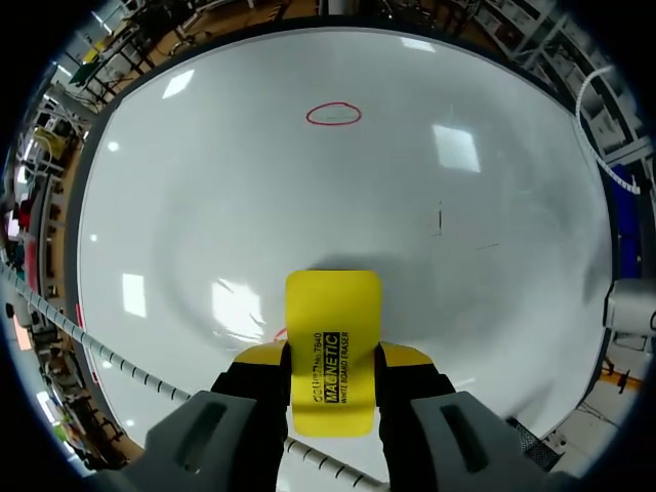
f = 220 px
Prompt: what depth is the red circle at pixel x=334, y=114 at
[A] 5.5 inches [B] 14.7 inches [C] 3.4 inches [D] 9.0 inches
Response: A

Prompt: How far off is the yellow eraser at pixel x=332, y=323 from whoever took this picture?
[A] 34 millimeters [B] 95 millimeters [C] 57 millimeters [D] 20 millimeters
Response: B

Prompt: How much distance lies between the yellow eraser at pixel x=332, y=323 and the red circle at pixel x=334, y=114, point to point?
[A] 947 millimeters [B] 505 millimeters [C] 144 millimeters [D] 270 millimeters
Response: C

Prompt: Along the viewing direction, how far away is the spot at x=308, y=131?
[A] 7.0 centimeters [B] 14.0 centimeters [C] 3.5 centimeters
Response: B

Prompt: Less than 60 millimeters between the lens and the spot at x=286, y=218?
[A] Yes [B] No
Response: B

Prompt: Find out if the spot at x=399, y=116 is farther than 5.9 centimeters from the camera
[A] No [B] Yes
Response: B

